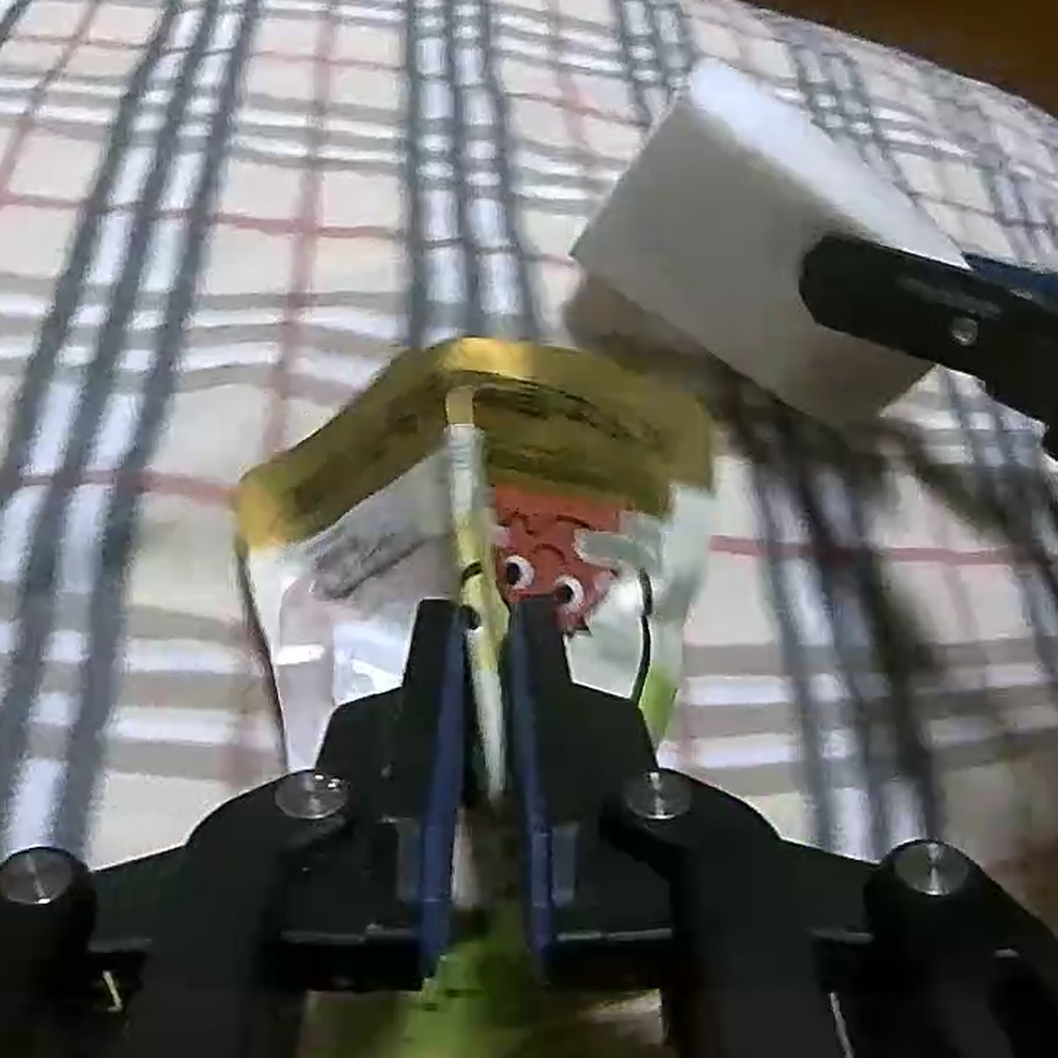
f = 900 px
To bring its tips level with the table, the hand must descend 2.4 centimetres.
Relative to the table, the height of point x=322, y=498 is 2.6 centimetres.
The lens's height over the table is 14.5 centimetres.
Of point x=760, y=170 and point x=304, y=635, point x=760, y=170 is higher.
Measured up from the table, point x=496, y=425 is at 4.7 centimetres.
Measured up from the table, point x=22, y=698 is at 0.0 centimetres.
